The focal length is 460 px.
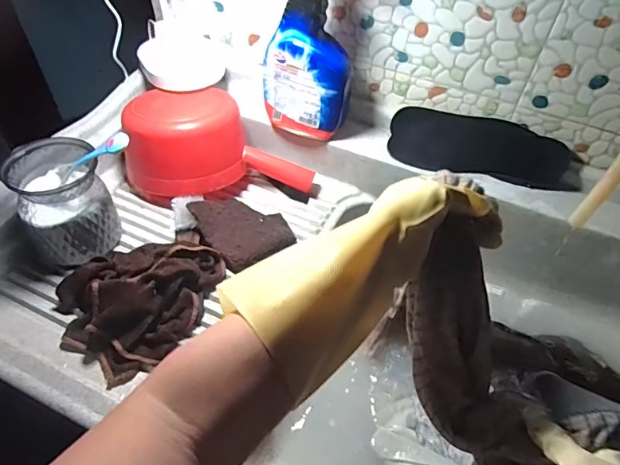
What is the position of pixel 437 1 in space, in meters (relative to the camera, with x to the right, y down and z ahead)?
(0.158, -0.286, 0.573)

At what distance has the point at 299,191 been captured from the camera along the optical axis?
0.700 meters

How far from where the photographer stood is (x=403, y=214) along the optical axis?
388mm

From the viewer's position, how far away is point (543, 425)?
0.407 metres

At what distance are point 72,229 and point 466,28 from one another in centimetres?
53.7

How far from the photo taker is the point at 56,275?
22.34 inches

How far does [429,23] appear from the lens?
23.46 inches

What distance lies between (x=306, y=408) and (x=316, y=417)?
0.017m

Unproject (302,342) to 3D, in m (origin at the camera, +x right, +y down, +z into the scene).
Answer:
(-0.005, 0.078, 0.327)

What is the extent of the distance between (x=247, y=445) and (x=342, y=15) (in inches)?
21.96

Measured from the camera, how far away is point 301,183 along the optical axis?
0.693m

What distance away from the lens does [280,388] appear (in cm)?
31.9

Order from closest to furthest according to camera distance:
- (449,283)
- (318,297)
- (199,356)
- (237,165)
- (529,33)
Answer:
(199,356) → (318,297) → (449,283) → (529,33) → (237,165)

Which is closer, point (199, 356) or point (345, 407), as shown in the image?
point (199, 356)

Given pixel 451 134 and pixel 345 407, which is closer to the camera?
pixel 345 407

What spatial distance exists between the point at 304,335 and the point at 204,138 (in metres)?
0.383

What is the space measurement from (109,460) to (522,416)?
0.351m

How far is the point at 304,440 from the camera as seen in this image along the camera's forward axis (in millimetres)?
572

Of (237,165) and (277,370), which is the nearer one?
(277,370)

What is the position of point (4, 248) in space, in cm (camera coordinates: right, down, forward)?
(-37.0, 1.9, 56.1)

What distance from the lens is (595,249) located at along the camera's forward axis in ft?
2.010

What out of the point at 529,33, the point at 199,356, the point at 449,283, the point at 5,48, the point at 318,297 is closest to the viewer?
the point at 199,356

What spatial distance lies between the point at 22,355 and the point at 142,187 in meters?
0.276
